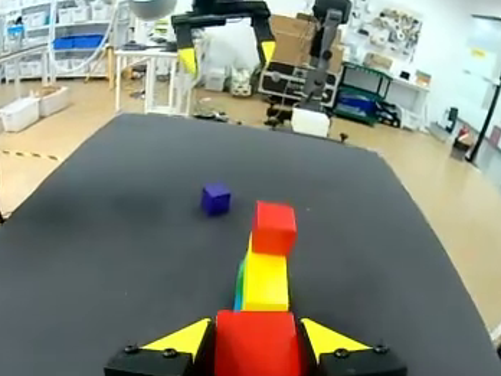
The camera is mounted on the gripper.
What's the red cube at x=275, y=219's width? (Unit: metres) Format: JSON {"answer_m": 0.031}
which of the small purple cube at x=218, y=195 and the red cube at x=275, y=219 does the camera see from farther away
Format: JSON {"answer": "small purple cube"}
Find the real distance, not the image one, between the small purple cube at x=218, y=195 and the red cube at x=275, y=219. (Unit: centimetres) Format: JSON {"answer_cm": 19.1}
